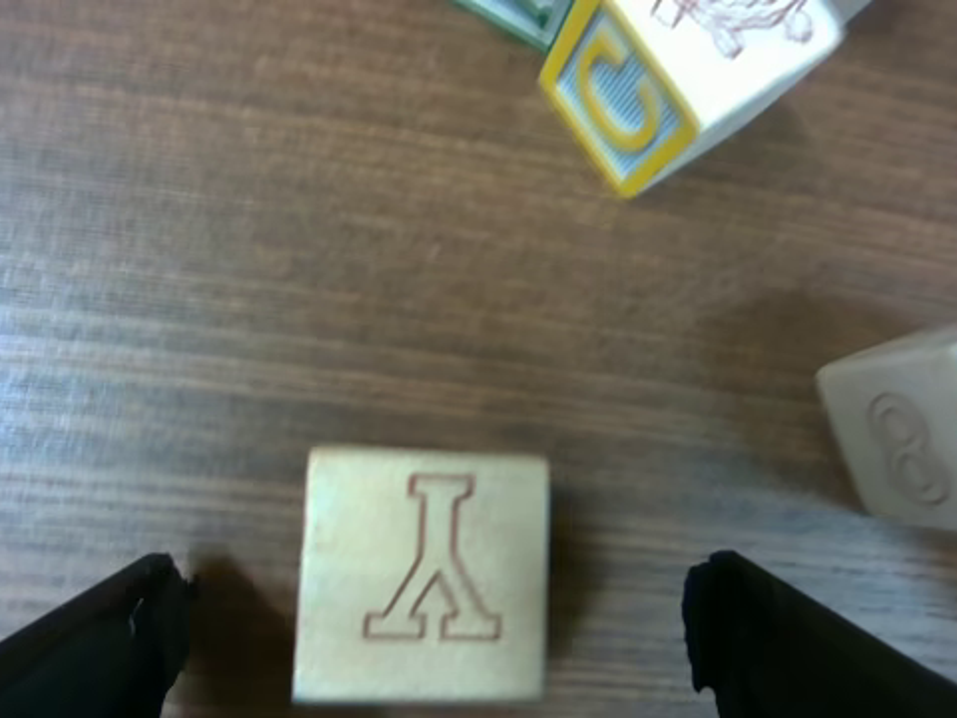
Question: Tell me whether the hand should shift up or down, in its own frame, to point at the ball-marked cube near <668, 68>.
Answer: up

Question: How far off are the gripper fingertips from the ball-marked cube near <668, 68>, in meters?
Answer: 0.086

